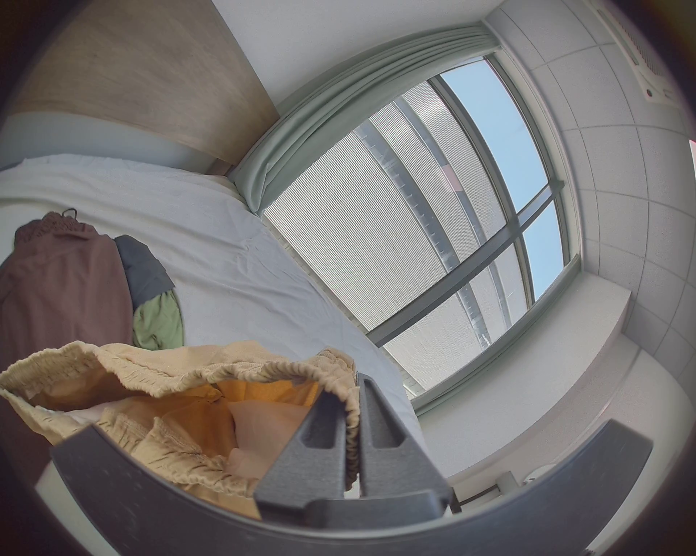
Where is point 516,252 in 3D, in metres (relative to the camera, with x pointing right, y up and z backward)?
(1.647, 0.254, -1.432)

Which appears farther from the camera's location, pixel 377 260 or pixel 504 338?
pixel 504 338

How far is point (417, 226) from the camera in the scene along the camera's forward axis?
1.305m

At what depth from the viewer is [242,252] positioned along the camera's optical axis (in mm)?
662

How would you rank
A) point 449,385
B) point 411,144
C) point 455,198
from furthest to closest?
point 449,385 → point 455,198 → point 411,144

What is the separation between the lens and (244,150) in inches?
33.57

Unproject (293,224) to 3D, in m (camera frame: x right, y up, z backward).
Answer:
(-0.355, 0.352, -1.182)

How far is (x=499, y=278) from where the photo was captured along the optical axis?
148.0 cm

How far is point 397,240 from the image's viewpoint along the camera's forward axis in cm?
132.5

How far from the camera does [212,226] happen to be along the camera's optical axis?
0.570 meters

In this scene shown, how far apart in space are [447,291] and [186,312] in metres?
1.545

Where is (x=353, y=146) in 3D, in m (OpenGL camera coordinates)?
(0.041, 0.840, -1.046)

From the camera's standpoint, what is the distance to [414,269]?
1.431 metres

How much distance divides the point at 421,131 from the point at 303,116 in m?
0.811

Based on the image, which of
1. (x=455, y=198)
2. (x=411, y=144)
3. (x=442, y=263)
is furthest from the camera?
(x=442, y=263)

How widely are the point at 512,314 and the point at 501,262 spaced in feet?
2.391

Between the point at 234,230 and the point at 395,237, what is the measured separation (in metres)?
1.025

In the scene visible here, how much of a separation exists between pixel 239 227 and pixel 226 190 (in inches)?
10.57

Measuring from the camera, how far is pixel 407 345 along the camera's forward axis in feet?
5.075

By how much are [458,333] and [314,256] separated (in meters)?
1.484

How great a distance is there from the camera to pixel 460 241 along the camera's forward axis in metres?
1.396
